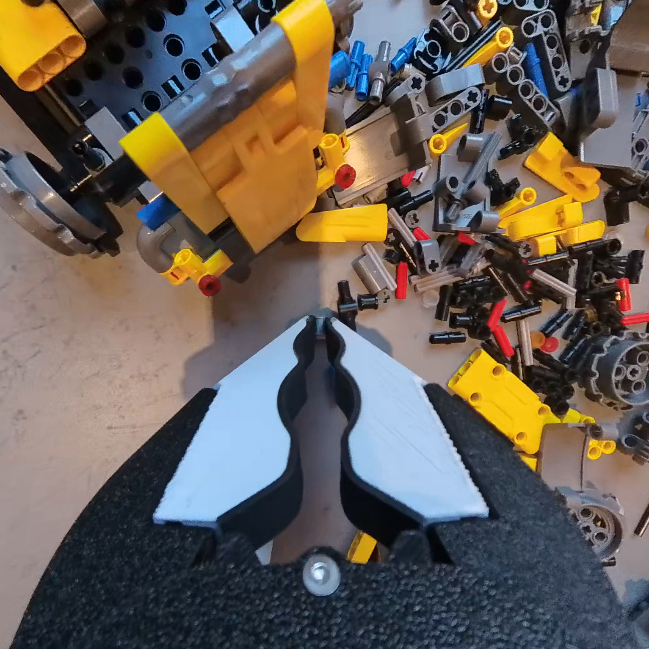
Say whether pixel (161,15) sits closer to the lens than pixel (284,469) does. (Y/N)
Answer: N
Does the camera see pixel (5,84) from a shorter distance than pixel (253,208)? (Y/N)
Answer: N
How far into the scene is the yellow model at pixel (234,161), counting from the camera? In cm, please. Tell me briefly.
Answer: The distance between the lens and the yellow model at pixel (234,161) is 7.2cm.
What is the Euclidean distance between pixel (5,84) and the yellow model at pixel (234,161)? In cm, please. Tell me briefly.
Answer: The actual distance between pixel (5,84) and the yellow model at pixel (234,161) is close to 10.2cm.
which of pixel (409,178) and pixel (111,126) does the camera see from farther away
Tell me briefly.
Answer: Of pixel (409,178) and pixel (111,126), the camera is farther from pixel (409,178).
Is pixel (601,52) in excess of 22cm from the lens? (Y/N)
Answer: N
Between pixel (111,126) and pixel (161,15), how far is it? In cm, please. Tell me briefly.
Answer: The vector from pixel (161,15) to pixel (111,126) has a length of 4.0cm.
